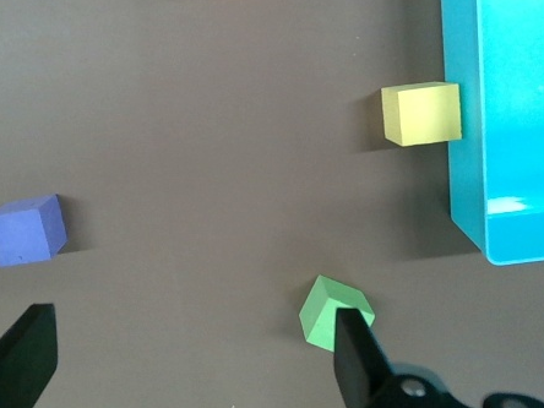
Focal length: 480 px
Q: Is the target, the light-blue block at column 27, row 232, left or right of where the fingers are?
A: Left.
Q: How far forward, along the gripper's axis, is the light-blue block at column 27, row 232 from the tips of the jaws?
A: Approximately 0.35 m.
